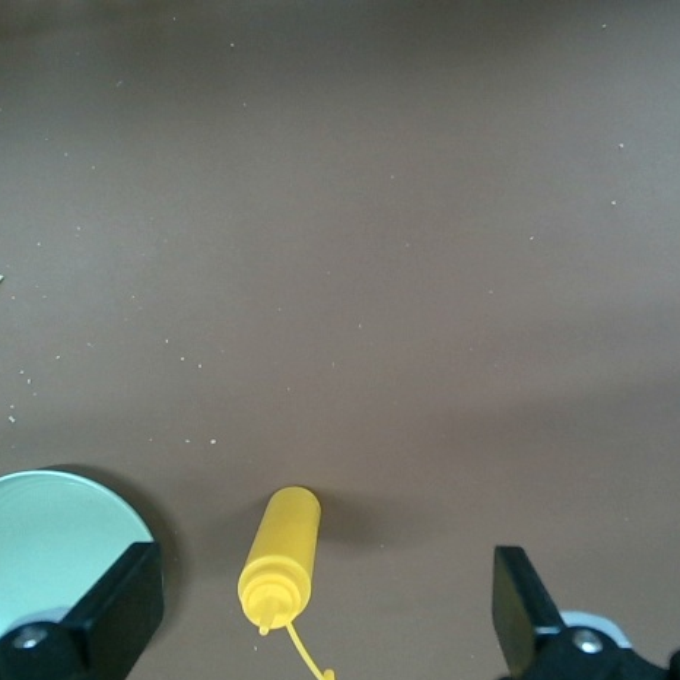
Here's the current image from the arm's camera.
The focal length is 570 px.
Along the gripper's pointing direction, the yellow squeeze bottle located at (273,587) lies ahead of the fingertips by 0.184 meters.
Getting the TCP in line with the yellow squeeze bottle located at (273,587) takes 0.049 meters to the left and 0.112 meters down.
